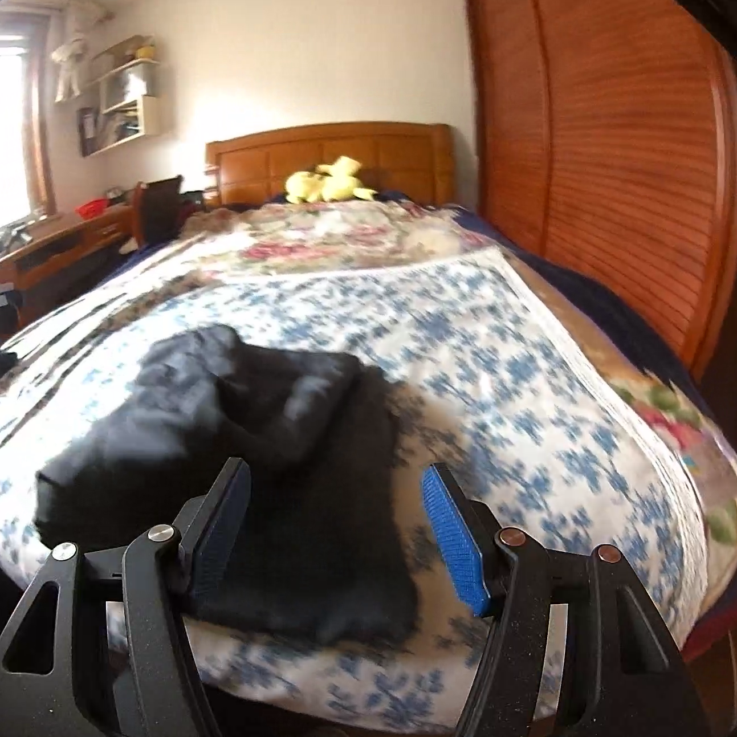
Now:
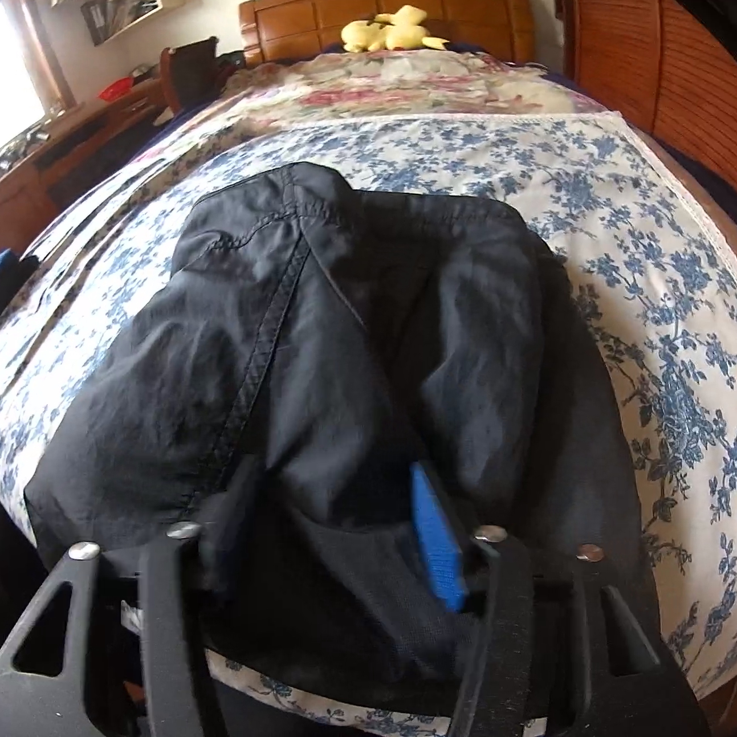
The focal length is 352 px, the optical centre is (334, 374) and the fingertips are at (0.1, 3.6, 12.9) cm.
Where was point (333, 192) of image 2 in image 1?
[232, 350]
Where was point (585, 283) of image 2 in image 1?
[416, 396]
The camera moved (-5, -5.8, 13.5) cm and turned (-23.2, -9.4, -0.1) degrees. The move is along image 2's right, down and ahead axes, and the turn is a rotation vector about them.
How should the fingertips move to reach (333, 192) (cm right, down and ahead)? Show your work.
Same point in image 1: (232, 350)
Lens distortion: too large to triangulate
Estimated depth ≈ 19.3 cm
Right of the camera ≈ -0.1 cm
Down from the camera ≈ -11.0 cm
From the fingertips = (right, down, depth) − fingertips = (-0.1, -11.0, 19.3) − (0.1, 3.6, 12.9) = (-0.2, -14.6, 6.4) cm
Would the fingertips close on that exact spot? no
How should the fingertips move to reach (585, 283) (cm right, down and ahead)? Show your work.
Same point in image 1: (416, 396)
Lens distortion: too large to triangulate
Estimated depth ≈ 23.5 cm
Right of the camera ≈ 21.3 cm
Down from the camera ≈ -7.7 cm
From the fingertips = (right, down, depth) − fingertips = (21.3, -7.7, 23.5) − (0.1, 3.6, 12.9) = (21.2, -11.3, 10.6) cm
Would the fingertips close on that exact spot? no
